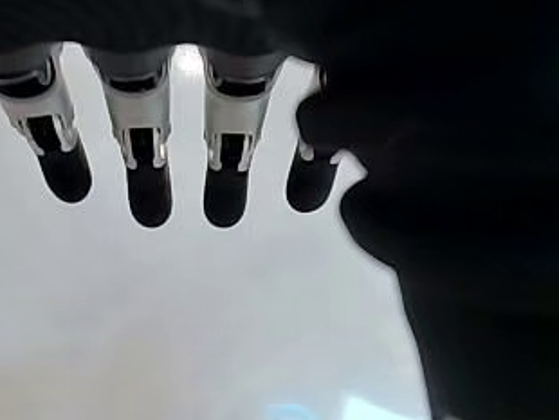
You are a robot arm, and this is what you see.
Between the spot at [327, 280] and the spot at [45, 8], the greater distance from the camera belongs to the spot at [327, 280].
A straight line from the spot at [45, 8] to the spot at [318, 323] would be 45.6 cm long.
Out of the spot at [145, 415] and the spot at [348, 204], closest to the camera is the spot at [348, 204].
The segment joining the spot at [348, 204] and the spot at [327, 280] has a length of 46.0 cm.
